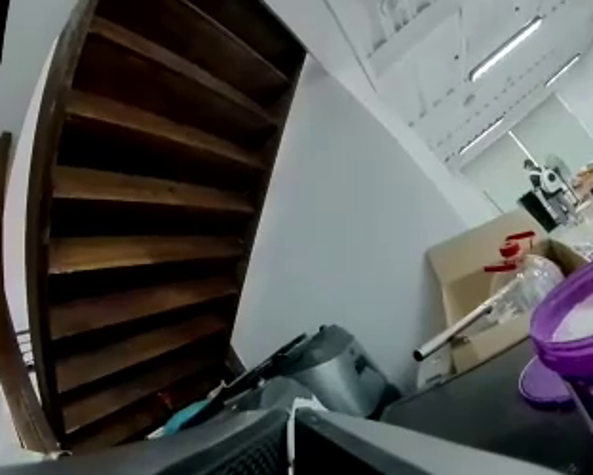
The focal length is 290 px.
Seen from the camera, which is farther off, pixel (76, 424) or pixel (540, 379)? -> pixel (76, 424)
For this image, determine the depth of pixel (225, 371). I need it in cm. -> 201.9 centimeters
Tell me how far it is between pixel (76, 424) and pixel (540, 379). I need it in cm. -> 174.8 centimeters
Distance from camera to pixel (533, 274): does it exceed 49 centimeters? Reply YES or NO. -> YES
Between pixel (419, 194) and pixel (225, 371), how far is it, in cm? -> 182.9 centimeters
